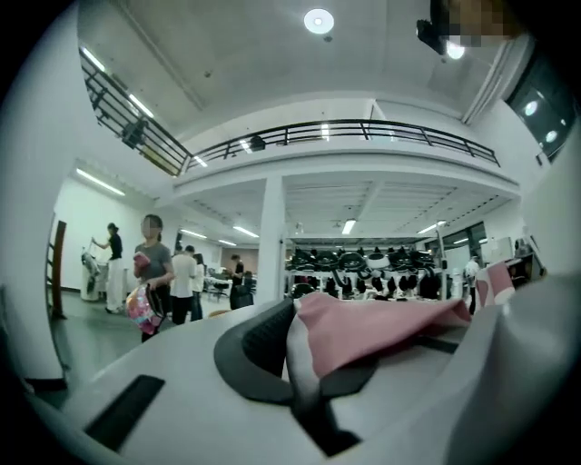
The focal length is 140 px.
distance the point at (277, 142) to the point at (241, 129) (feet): 13
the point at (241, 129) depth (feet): 15
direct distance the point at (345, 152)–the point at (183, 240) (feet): 24
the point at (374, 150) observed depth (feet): 5
